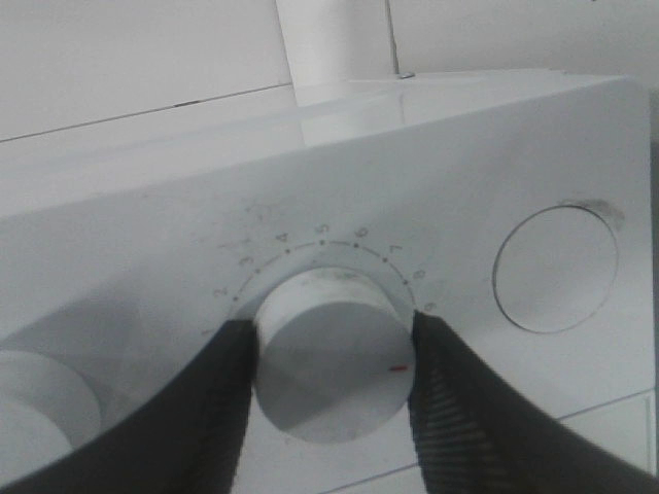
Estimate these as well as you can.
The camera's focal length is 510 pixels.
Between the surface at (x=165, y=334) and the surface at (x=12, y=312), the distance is 3.2cm.
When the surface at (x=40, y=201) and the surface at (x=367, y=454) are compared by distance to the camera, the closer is the surface at (x=40, y=201).
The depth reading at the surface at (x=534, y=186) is 13.2cm.
